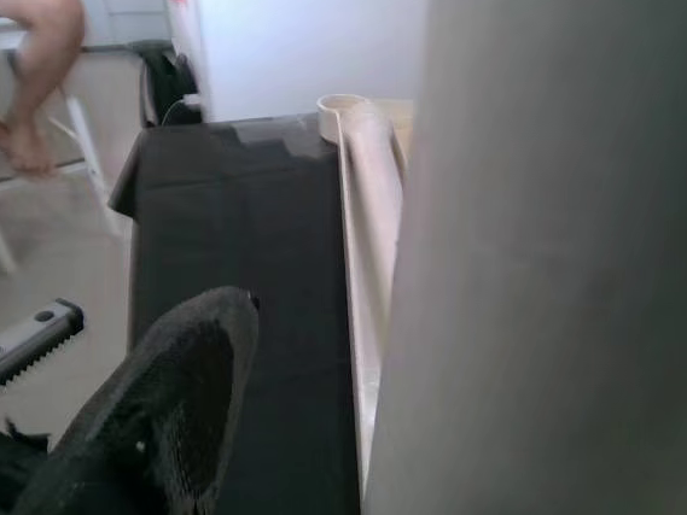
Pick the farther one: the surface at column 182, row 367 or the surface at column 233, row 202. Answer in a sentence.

In this photo, of the surface at column 182, row 367 and the surface at column 233, row 202, the more distant one is the surface at column 233, row 202.

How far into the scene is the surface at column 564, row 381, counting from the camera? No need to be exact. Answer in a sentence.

The depth of the surface at column 564, row 381 is 89 millimetres.

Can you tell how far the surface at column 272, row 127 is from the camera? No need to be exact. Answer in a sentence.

From the lens, the surface at column 272, row 127 is about 498 millimetres away.

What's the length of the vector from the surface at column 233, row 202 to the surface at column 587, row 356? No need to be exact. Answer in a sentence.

As the crow flies, the surface at column 233, row 202 to the surface at column 587, row 356 is 347 millimetres.

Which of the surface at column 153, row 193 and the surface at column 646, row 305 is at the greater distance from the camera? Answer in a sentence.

Between the surface at column 646, row 305 and the surface at column 153, row 193, the one that lies farther from the camera is the surface at column 153, row 193.

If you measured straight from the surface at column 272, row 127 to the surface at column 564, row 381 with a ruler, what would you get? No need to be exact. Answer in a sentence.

The segment joining the surface at column 272, row 127 and the surface at column 564, row 381 has a length of 452 millimetres.

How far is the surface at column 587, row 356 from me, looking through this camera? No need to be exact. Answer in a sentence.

Measured from the camera, the surface at column 587, row 356 is 87 millimetres away.

